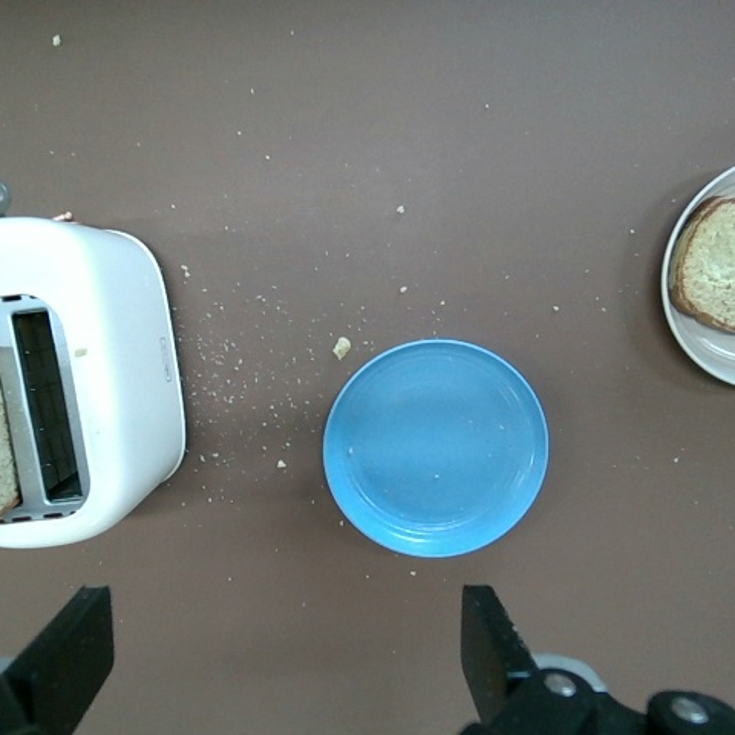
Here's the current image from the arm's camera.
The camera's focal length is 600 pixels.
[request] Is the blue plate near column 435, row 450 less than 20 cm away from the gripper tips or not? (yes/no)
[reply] No.
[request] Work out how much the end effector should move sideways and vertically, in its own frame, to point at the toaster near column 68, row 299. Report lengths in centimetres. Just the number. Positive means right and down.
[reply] [-15.5, -9.1]
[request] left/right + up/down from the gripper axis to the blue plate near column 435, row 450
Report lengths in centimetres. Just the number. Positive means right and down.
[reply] [10.9, 4.1]
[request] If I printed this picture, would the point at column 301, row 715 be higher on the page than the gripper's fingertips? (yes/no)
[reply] No.
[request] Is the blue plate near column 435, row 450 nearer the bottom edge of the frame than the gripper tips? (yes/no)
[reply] No.
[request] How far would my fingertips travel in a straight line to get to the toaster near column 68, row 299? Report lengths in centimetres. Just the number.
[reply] 28.5
